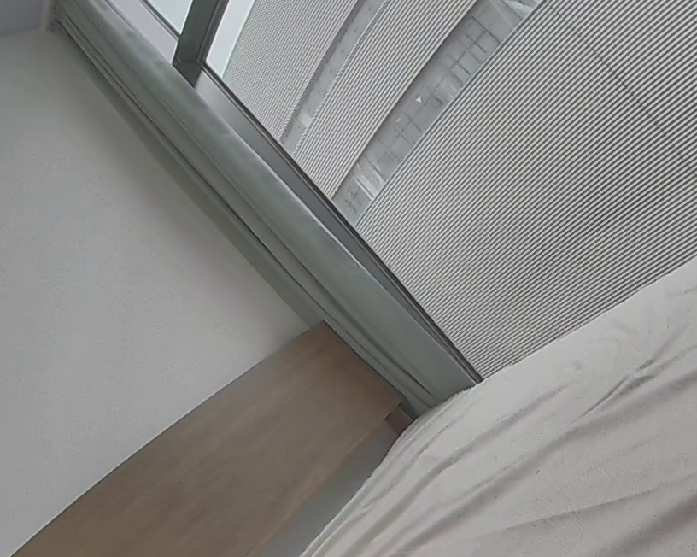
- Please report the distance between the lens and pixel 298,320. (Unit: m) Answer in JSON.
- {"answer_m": 1.608}
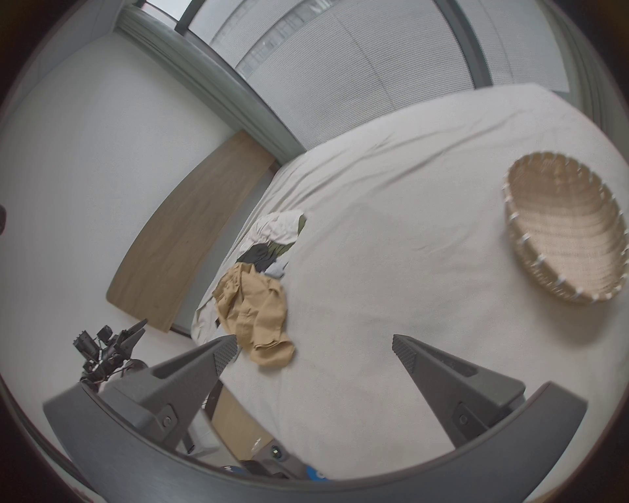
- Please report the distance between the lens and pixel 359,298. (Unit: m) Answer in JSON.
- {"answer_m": 0.322}
